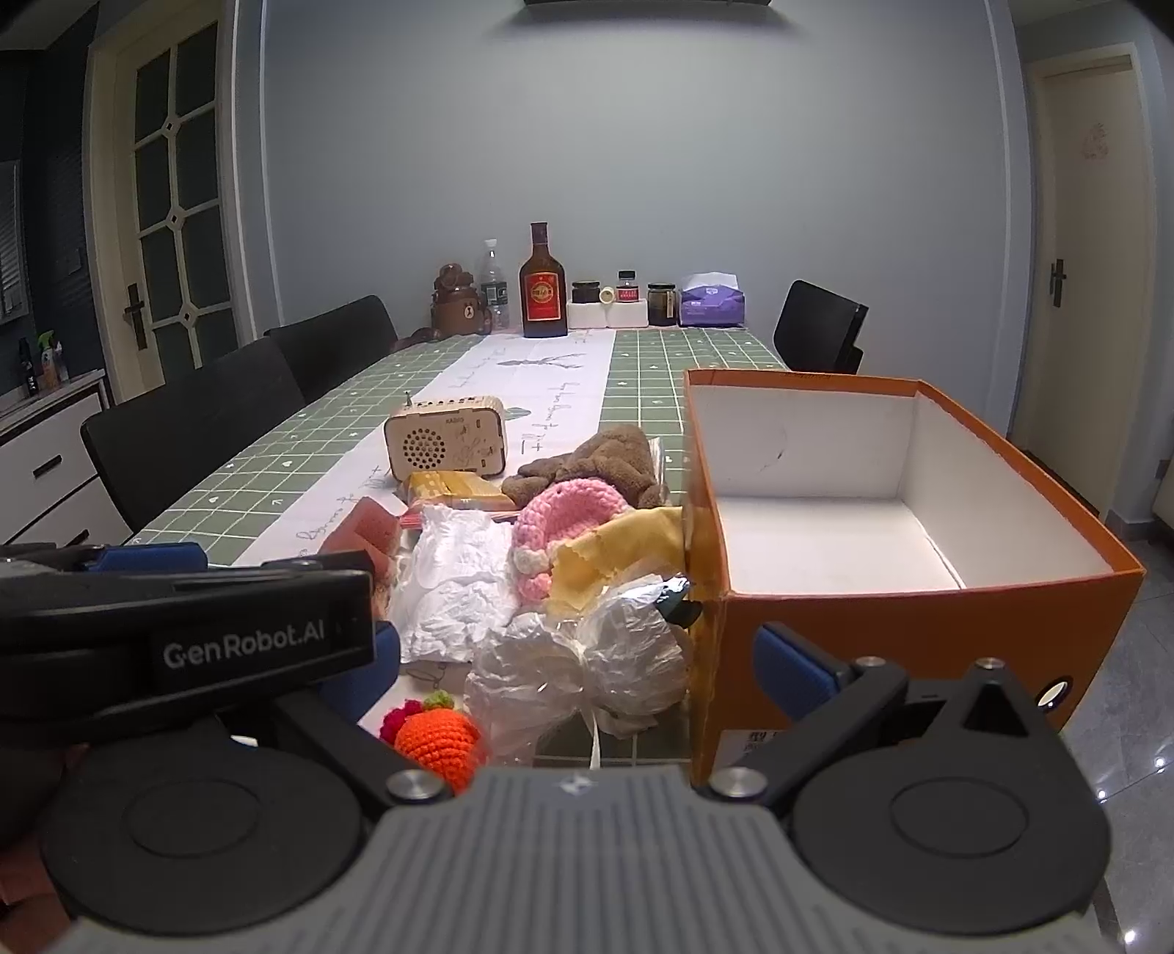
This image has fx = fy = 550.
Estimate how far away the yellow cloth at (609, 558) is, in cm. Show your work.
Actual span ≈ 7.9 cm
Edge pixels: (552, 581), (682, 531)
Apparent span = √((682 - 552)² + (581 - 531)²) = 139 px
Distance = focal length × actual span / apparent span = 550 × 7.9 / 139 = 31.3 cm
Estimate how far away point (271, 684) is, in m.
0.079
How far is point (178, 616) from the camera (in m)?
0.065
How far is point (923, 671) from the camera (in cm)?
17.7
